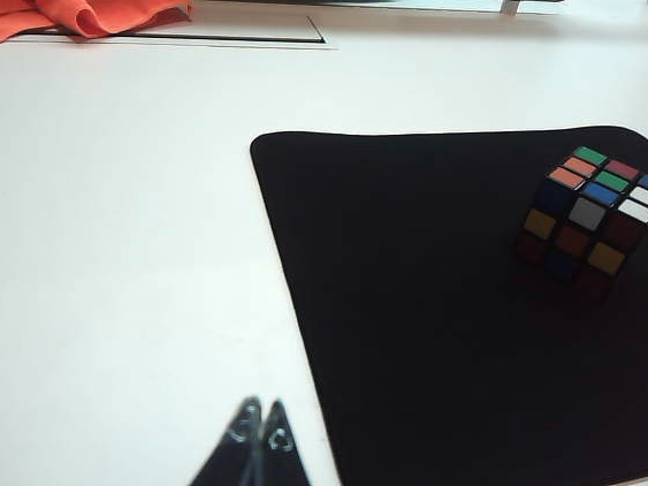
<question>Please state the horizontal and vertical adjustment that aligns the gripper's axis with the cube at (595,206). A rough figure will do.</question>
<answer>right 16cm, down 5cm</answer>
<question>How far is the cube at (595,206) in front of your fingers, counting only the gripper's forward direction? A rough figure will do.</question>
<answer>roughly 18cm</answer>
